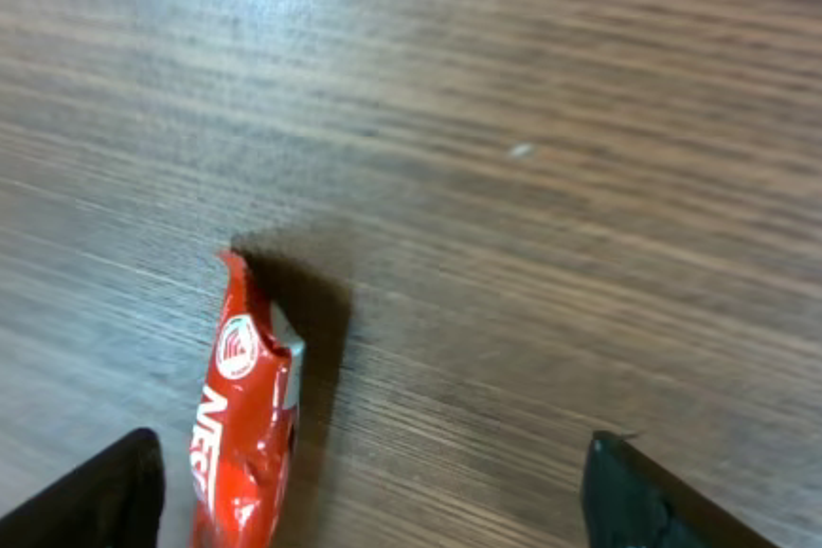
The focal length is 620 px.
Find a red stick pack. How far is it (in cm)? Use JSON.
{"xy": [241, 444], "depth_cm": 13.8}
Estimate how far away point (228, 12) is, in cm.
13.7
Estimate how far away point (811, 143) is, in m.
0.107
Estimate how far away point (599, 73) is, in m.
0.115
